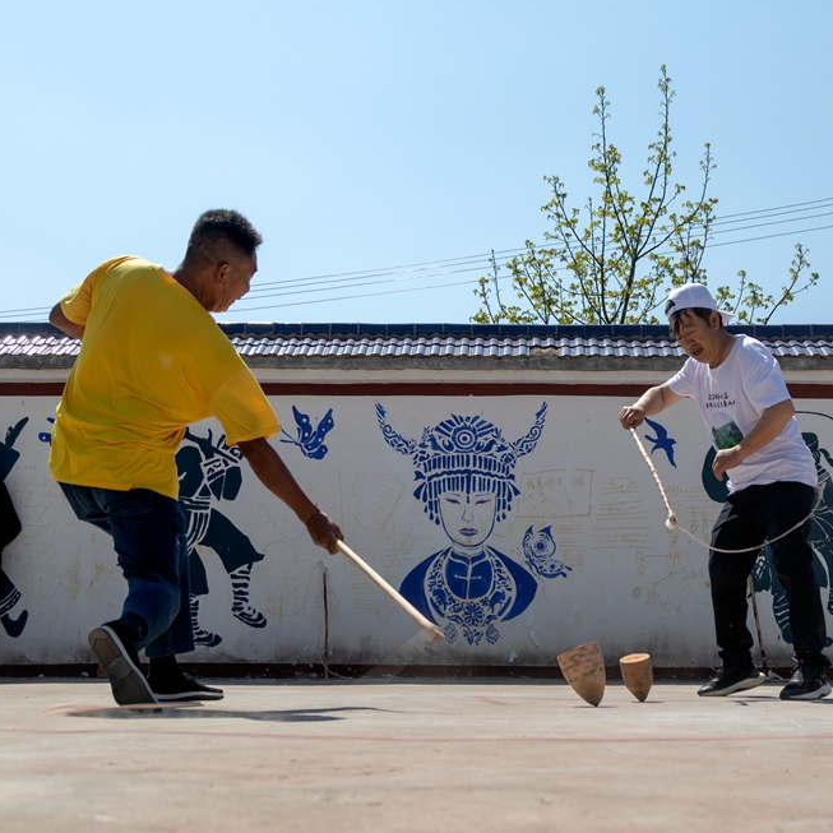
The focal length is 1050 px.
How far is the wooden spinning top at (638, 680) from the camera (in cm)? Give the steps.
Opposite edges: (632, 653), (642, 702)
Real span ~ 21.4 cm
Span in pixels = sqrt((642 - 632)**2 + (702 - 653)**2) = 50 px
Depth = focal length * real span / span in pixels = 1050 * 21.4 / 50 = 449.4 cm
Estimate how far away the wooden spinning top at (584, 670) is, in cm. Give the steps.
Opposite edges: (576, 646), (596, 706)
Real span ~ 25.4 cm
Span in pixels = sqrt((596 - 576)**2 + (706 - 646)**2) = 63 px
Depth = focal length * real span / span in pixels = 1050 * 25.4 / 63 = 423.3 cm
